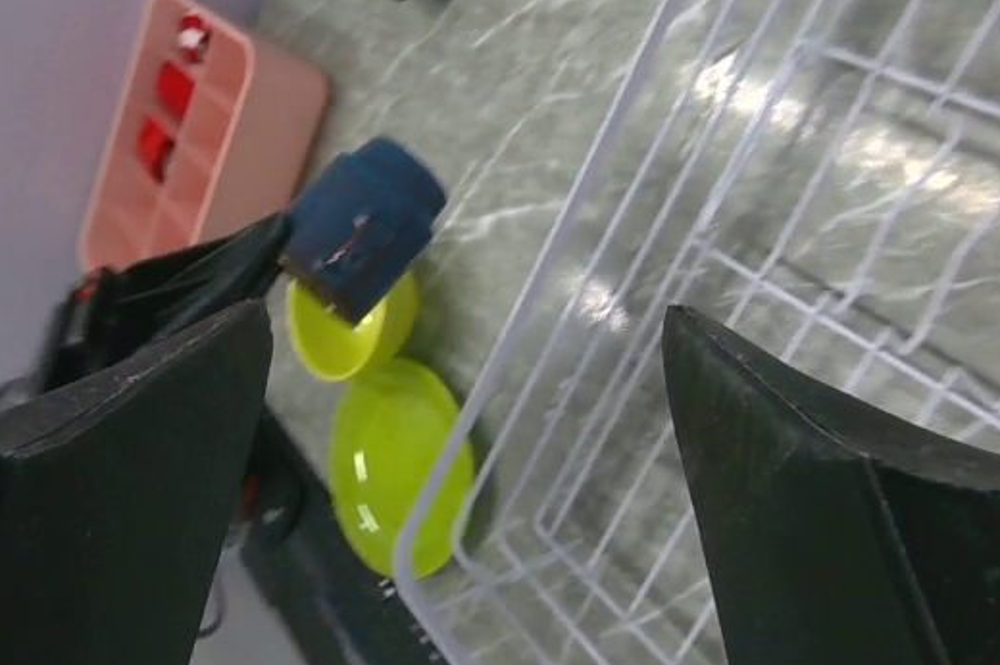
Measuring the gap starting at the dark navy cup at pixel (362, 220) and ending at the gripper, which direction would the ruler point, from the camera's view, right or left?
right
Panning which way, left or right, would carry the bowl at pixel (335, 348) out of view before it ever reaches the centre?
right
